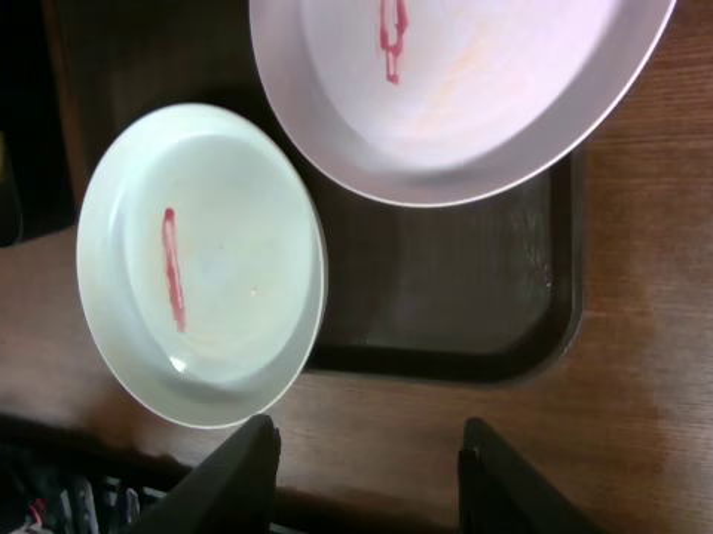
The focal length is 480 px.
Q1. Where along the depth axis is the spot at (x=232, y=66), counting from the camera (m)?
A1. 0.281 metres

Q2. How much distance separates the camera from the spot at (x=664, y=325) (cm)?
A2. 21.1 centimetres

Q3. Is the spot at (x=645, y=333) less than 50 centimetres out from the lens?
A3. yes

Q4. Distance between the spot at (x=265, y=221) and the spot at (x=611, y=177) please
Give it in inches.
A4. 7.3 inches

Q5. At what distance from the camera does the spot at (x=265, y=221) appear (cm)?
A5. 28.9 centimetres

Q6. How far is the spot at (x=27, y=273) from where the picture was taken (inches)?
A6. 15.8 inches

